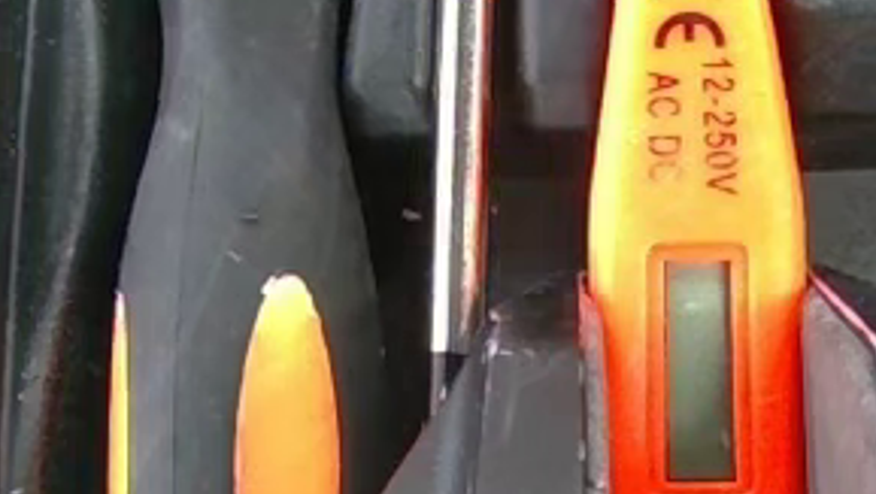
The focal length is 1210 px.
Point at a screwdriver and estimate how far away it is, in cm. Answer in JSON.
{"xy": [695, 277], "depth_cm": 9.5}
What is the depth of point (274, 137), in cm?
10.6
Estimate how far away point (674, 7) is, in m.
0.099
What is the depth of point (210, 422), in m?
0.098
